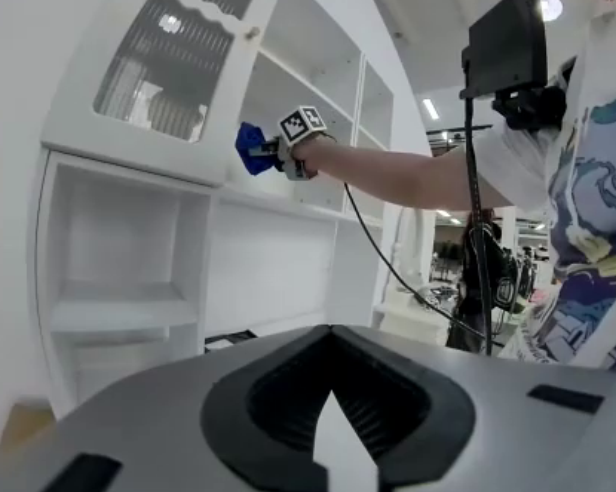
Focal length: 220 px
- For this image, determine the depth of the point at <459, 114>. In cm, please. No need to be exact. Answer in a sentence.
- Looking through the camera, the point at <459, 114> is about 400cm away.
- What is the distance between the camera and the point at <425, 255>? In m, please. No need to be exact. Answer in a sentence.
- The point at <425, 255> appears at a camera distance of 2.04m.
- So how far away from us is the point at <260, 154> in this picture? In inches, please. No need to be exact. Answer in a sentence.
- From where the picture was taken, the point at <260, 154> is about 21in away.
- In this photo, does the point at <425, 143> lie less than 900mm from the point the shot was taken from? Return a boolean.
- False
